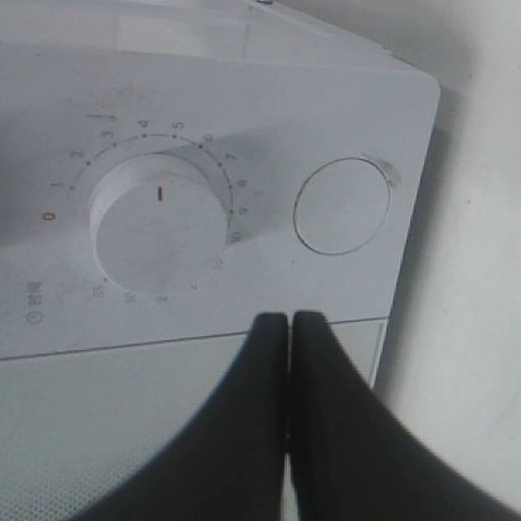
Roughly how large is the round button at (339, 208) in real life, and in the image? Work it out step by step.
Actual size ≈ 3.5 cm
Opposite edges: (310, 248), (373, 164)
Size in pixels = √((373 - 310)² + (248 - 164)²) = 105 px
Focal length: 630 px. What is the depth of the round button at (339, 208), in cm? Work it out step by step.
Depth = focal length · actual size / size in pixels = 630 · 3.5 / 105 = 21.0 cm
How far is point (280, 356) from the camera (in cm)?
9.8
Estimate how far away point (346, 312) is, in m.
0.229
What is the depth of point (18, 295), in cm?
18.1
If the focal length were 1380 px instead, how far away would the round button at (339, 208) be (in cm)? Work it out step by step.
Depth = focal length · actual size / size in pixels = 1380 · 3.5 / 105 = 46.0 cm
